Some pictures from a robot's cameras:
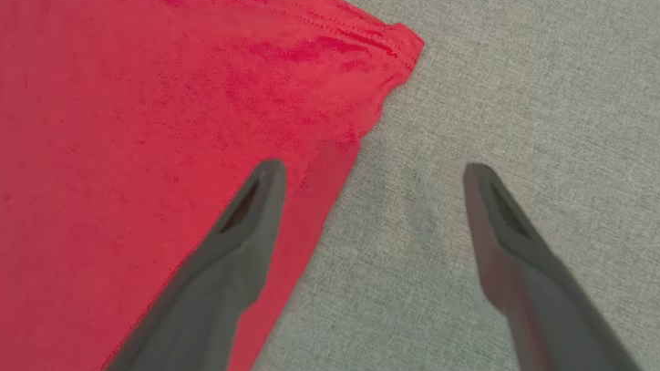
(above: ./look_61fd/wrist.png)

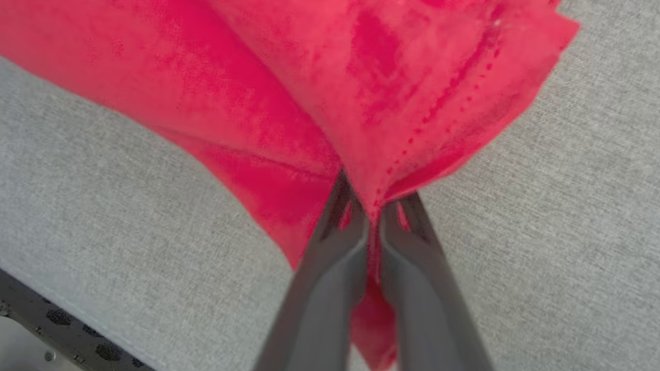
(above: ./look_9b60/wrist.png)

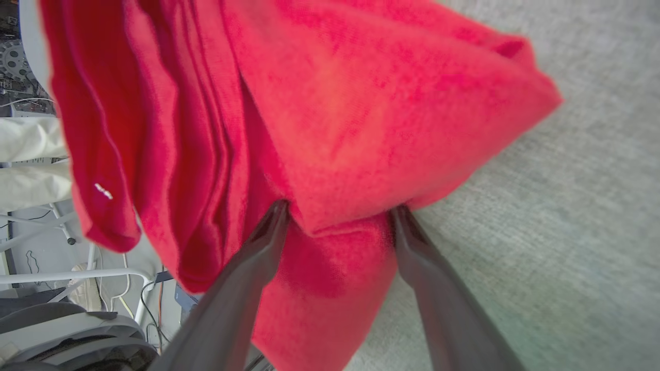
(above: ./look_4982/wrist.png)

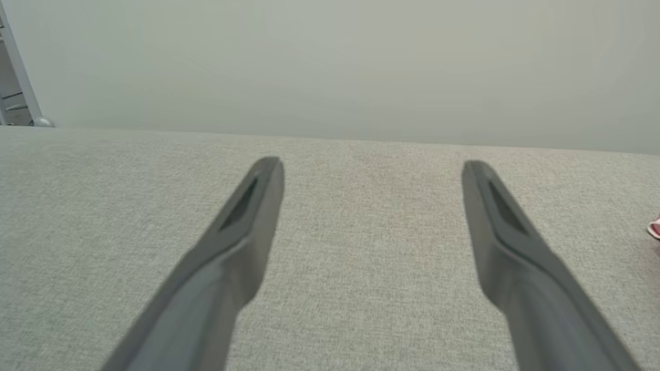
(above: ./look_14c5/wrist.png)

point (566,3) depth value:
54.0 cm
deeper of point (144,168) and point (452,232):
point (144,168)
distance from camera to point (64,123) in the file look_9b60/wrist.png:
19.8 cm
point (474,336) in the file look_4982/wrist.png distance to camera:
5.7 cm
